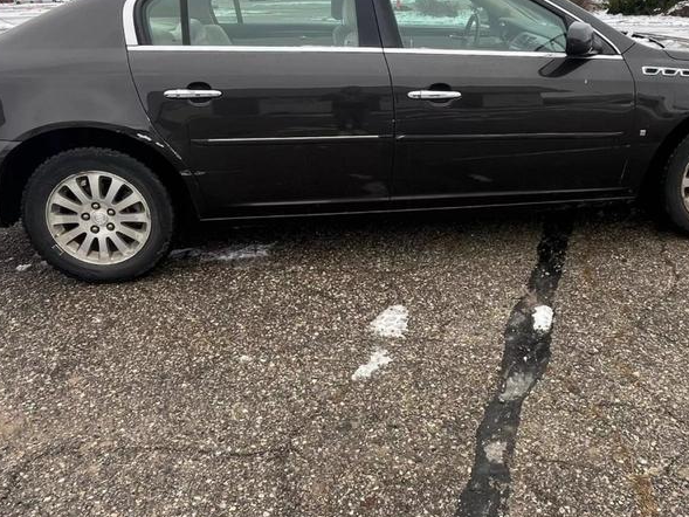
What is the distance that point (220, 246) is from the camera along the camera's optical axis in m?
3.91

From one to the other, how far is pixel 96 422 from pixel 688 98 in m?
2.98

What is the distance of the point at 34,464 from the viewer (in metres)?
2.33

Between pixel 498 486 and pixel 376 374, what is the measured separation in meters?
0.71

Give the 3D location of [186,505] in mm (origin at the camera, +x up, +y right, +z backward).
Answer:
(-700, -442, -2108)

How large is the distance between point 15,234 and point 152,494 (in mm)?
2638

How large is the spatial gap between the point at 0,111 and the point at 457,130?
2069 millimetres

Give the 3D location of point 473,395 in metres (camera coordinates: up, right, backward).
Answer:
(-0.48, 0.46, -2.46)

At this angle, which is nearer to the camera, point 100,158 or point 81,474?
point 81,474

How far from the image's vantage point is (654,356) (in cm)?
260

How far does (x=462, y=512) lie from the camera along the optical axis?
6.47 ft

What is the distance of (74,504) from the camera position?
215cm

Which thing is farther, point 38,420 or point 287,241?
point 287,241

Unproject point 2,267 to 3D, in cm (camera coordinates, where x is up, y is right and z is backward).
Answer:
(-3, -175, -380)

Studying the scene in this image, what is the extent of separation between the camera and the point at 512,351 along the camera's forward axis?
271 cm

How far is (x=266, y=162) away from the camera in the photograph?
3253 millimetres

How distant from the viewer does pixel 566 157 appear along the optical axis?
3321 millimetres

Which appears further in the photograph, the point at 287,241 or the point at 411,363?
the point at 287,241

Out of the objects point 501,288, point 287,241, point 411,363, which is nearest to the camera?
point 411,363

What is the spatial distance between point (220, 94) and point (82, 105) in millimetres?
609

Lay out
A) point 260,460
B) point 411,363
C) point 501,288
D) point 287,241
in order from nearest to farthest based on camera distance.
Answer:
point 260,460 → point 411,363 → point 501,288 → point 287,241

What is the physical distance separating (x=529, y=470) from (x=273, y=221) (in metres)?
1.83

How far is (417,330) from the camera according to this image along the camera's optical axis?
2.92 m
